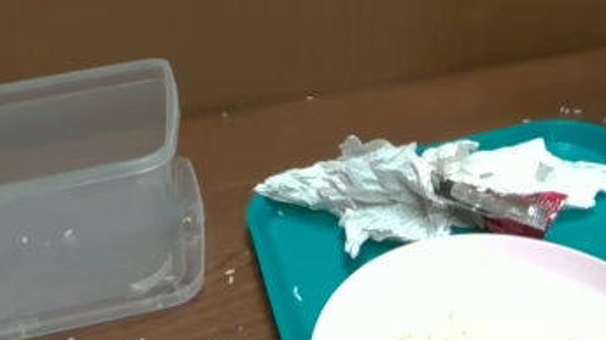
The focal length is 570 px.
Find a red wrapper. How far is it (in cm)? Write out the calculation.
Position in the image: (505, 214)
Endpoints: (452, 204), (555, 216)
Size in pixels = sqrt((555 - 452)^2 + (216 - 204)^2) = 104 px
Physical size: about 6.1 cm
Distance = focal length * physical size / size in pixels = 570 * 6.1 / 104 = 33.4 cm
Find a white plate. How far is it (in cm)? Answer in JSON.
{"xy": [515, 277], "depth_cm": 32.4}
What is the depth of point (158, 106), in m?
0.449
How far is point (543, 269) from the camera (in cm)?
32.3
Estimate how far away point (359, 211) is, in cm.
39.3
